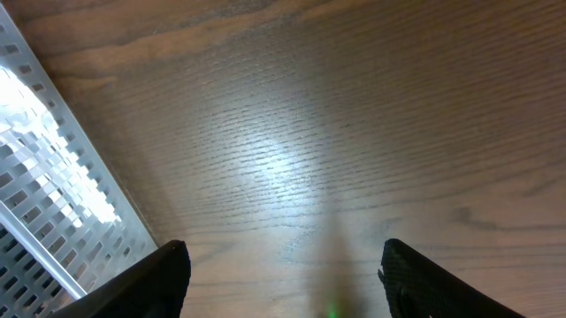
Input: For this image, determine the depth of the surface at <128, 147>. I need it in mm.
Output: The distance from the camera to the surface at <128, 147> comes out to 246mm.
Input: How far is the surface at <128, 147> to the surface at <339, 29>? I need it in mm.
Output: distance from the surface at <128, 147> to the surface at <339, 29> is roughly 194mm
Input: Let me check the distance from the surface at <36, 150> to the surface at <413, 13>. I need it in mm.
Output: The estimated distance from the surface at <413, 13> to the surface at <36, 150> is 273mm.
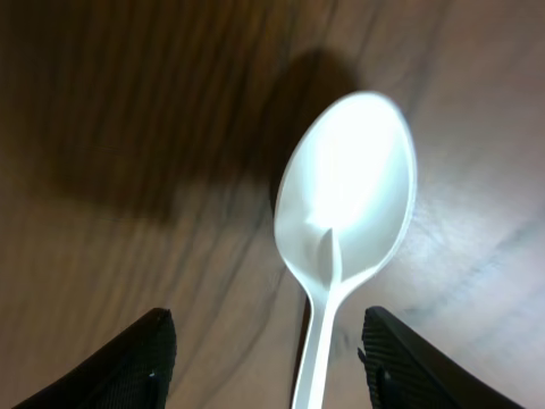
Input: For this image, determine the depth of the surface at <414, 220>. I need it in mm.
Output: The distance from the camera to the surface at <414, 220> comes out to 115mm.
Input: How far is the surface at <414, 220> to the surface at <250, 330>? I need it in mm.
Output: distance from the surface at <414, 220> to the surface at <250, 330> is roughly 68mm
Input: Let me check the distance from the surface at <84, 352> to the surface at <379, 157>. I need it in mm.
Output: The estimated distance from the surface at <379, 157> to the surface at <84, 352> is 128mm.
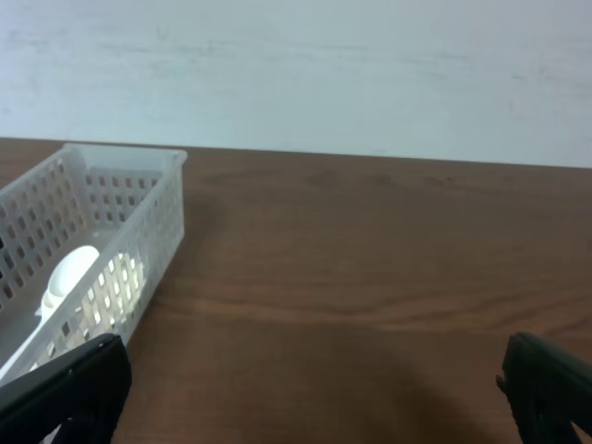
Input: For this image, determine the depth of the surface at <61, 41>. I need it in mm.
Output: The distance from the camera to the surface at <61, 41> comes out to 530mm.
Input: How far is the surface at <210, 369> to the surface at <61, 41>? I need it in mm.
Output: distance from the surface at <210, 369> to the surface at <61, 41> is roughly 487mm
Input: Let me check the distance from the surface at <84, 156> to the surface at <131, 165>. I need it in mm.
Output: The estimated distance from the surface at <131, 165> to the surface at <84, 156> is 45mm.
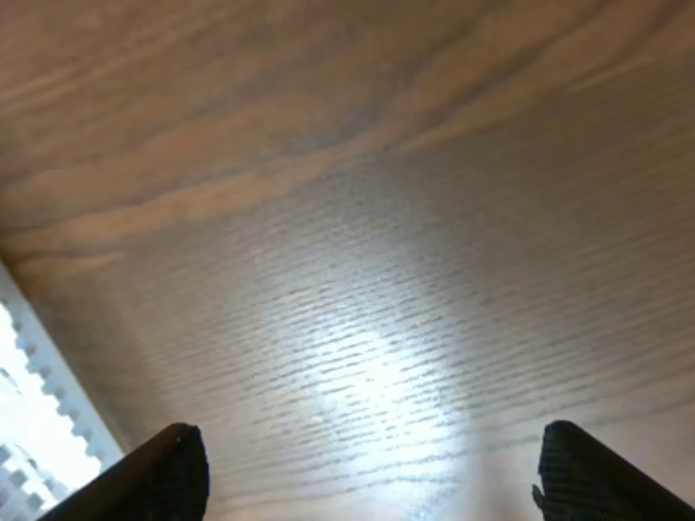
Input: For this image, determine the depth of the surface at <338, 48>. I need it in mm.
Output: The distance from the camera to the surface at <338, 48> comes out to 238mm.
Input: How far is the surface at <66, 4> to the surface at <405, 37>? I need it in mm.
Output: distance from the surface at <66, 4> to the surface at <405, 37> is roughly 145mm
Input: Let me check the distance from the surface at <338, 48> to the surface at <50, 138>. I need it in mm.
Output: The estimated distance from the surface at <50, 138> to the surface at <338, 48> is 140mm.
